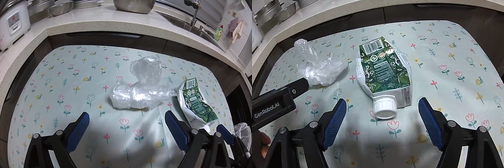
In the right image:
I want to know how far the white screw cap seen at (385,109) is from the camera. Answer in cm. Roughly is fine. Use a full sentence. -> The white screw cap seen at (385,109) is at a depth of 12 centimetres.
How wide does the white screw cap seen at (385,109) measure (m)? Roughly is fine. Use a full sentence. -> A grasp on the white screw cap seen at (385,109) requires a jaw opening of about 0.03 metres.
